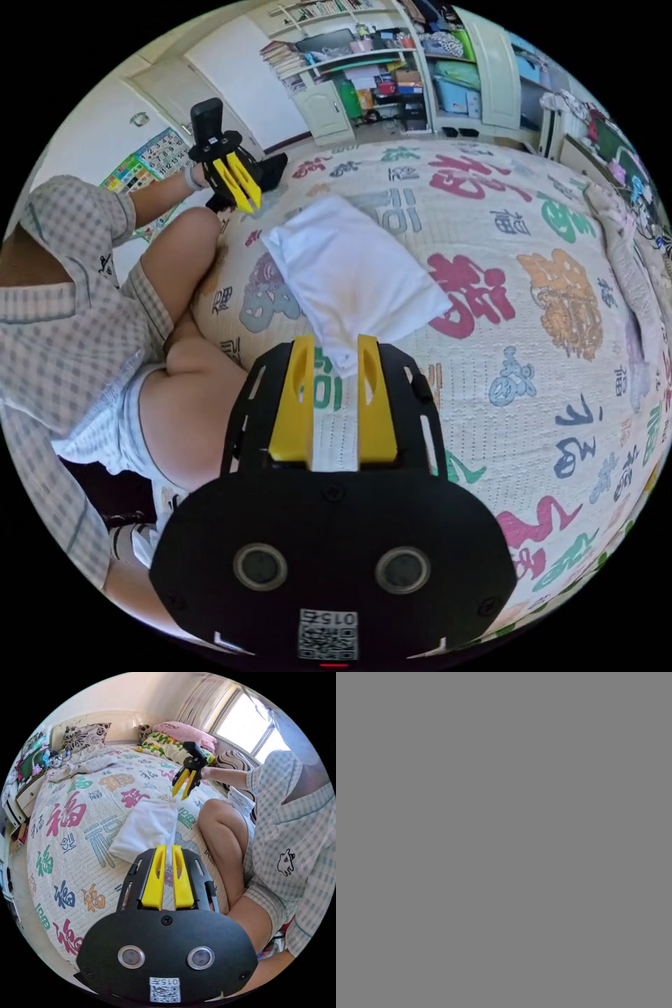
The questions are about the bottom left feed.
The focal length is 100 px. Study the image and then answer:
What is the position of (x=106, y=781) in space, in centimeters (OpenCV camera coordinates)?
(-36.6, -35.9, 43.2)

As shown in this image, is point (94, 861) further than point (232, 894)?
No

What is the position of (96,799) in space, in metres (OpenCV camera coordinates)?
(-0.339, -0.198, 0.348)

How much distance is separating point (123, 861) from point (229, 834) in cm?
38.1

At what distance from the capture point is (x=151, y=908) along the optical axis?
2.34 inches

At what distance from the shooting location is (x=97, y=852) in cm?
25.4

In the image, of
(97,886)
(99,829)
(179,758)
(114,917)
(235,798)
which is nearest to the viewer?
(114,917)

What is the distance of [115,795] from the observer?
1.275 ft

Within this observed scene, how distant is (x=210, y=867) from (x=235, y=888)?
0.15 metres

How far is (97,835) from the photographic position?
0.914 feet

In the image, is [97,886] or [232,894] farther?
[232,894]

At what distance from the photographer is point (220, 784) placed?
3.361 feet

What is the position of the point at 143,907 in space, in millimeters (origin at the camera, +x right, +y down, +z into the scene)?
(-19, 46, 60)

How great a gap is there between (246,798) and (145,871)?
0.67 meters

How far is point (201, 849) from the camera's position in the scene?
38.4 centimetres

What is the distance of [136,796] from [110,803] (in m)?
0.13

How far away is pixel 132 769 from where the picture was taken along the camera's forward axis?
0.56 metres

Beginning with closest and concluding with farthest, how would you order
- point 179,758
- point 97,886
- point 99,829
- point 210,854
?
point 97,886, point 99,829, point 210,854, point 179,758

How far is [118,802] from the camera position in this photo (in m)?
0.37

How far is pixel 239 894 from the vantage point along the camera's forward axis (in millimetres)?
322

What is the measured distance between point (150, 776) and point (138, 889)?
698 millimetres

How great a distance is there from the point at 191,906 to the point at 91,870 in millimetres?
295

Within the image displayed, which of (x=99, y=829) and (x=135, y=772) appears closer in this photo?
(x=99, y=829)
